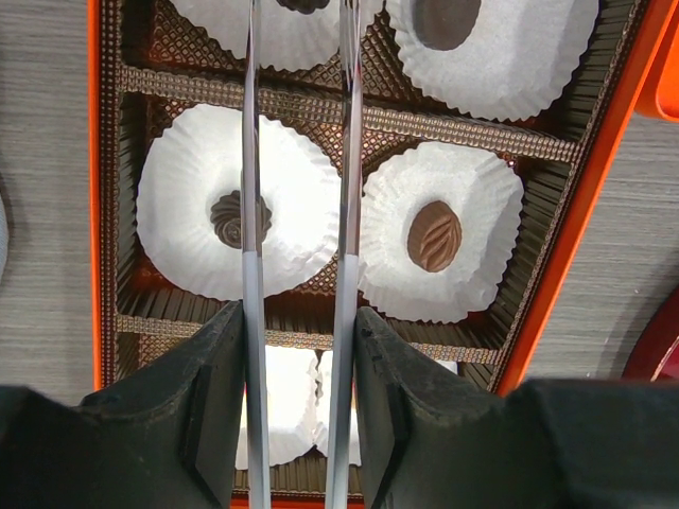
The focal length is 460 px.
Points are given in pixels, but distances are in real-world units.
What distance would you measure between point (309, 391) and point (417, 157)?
0.473ft

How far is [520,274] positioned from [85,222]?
0.713ft

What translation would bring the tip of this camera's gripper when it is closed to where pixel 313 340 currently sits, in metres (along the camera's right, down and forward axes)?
(0.001, 0.022, 0.070)

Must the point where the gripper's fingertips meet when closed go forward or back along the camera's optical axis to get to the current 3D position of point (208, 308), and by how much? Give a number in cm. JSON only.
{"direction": "forward", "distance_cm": 6.7}

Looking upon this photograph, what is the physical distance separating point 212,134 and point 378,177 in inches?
3.14

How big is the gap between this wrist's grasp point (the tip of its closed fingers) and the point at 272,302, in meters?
0.084

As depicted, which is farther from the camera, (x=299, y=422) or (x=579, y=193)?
(x=299, y=422)

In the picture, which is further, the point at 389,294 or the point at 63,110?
the point at 389,294

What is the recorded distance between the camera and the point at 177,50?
19.1 cm

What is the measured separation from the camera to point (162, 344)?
0.814 feet

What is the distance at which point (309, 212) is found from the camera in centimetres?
22.4

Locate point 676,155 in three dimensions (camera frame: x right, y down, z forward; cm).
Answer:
(18.3, -5.4, 26.3)

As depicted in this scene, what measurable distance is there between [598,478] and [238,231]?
197 mm

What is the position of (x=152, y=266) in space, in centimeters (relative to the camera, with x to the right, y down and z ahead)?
(-9.5, 0.6, 22.5)

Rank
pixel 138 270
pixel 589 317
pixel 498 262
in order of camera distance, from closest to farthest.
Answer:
pixel 138 270 < pixel 498 262 < pixel 589 317

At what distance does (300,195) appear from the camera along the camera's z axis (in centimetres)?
21.9

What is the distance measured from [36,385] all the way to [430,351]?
22.4 cm

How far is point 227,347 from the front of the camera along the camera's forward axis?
0.346 feet

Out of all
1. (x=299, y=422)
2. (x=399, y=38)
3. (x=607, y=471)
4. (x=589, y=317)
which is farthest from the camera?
(x=589, y=317)

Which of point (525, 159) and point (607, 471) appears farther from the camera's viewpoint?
point (525, 159)

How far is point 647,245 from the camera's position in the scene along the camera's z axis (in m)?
0.283

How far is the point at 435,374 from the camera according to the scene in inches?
3.43

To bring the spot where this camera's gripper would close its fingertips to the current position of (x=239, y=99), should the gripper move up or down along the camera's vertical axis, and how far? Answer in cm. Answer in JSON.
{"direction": "up", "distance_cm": 7.7}

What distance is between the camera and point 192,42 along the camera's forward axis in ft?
0.631

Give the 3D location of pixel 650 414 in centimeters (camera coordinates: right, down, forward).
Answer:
(2.2, 1.2, 3.5)

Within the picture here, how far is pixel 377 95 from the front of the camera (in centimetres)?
21.1

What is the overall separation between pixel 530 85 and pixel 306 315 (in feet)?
0.483
